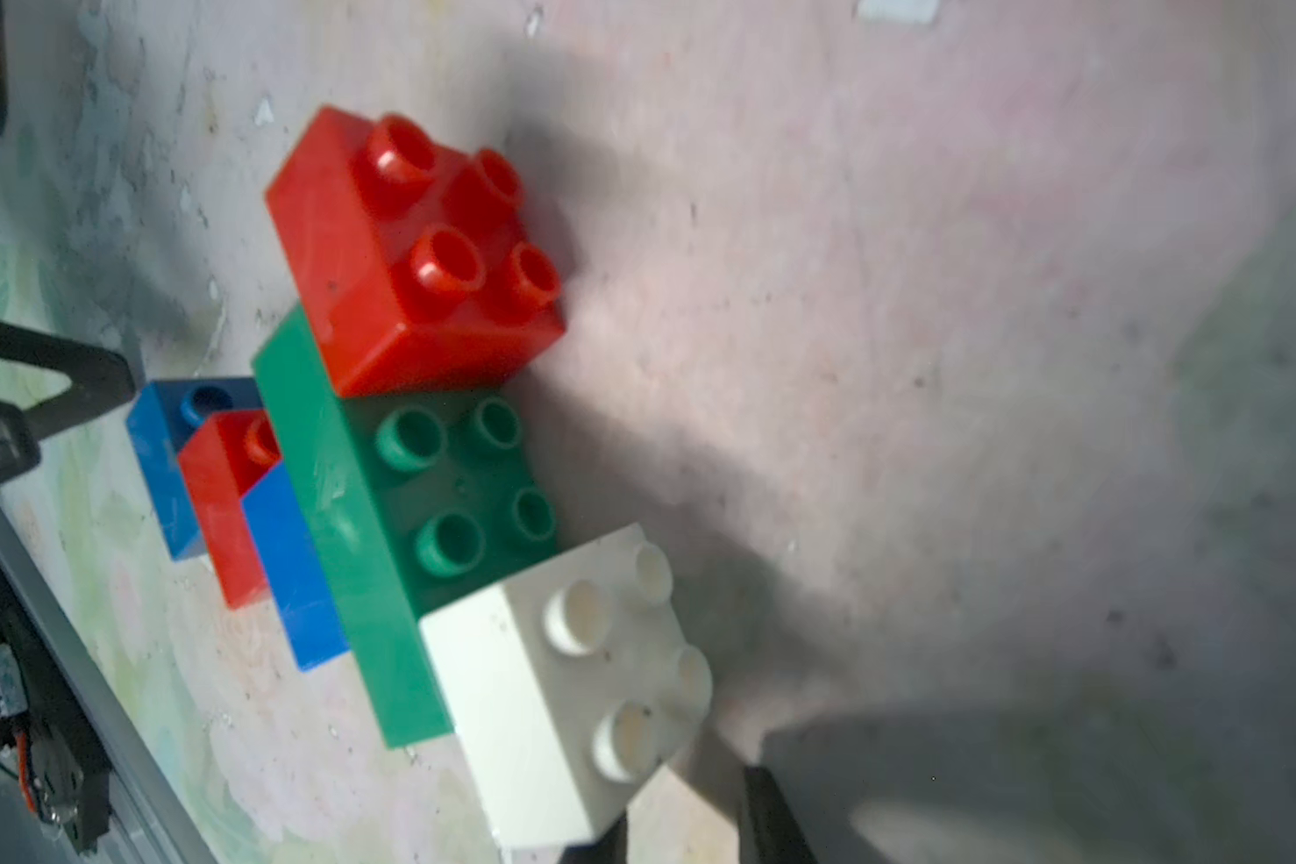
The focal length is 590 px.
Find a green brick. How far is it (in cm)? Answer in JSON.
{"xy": [401, 506], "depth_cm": 8.5}
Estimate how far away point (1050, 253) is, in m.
0.066
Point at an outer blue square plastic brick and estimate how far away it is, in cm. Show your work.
Location: (278, 524)
Edge pixels: (261, 479), (326, 662)
Size in the image = √((326 - 261)² + (662 - 479)²) = 194 px
Physical size ≈ 3.3 cm
Depth = focal length · physical size / size in the image = 590 · 3.3 / 194 = 10.0 cm
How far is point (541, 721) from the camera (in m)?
0.068
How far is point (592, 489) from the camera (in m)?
0.105
